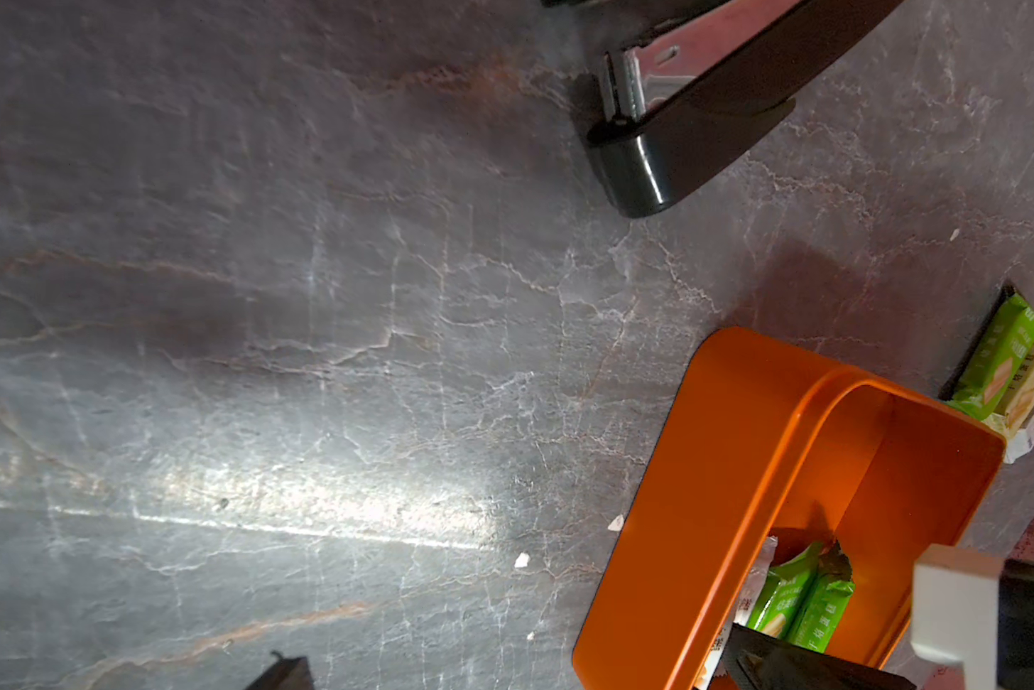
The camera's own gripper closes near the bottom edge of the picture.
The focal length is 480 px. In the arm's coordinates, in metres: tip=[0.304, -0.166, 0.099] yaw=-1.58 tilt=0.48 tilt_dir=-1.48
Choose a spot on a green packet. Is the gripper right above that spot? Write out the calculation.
Green packet: pixel (1017, 326)
Spot straight below the gripper: (424, 464)
Error right in the picture ≈ 0.381 m
Error up in the picture ≈ 0.001 m
Picture right, in the arm's axes = (cos(yaw), sin(yaw)) = (cos(-1.58), sin(-1.58)) = (-0.009, -1.000)
Picture up, in the arm's axes = (-sin(yaw), cos(yaw)) = (1.000, -0.009)
Move = error right × picture right + error up × picture up = 0.381 × (-0.009, -1.000) + 0.001 × (1.000, -0.009) = (-0.002, -0.381) m
New position = tip + move = (0.304, -0.166) + (-0.002, -0.381) = (0.302, -0.547) m
Length of the move = √((-0.002)² + (-0.381)²) = 0.381 m
Lined up (within 0.02 m)? 0.381 ≥ 0.02, so no
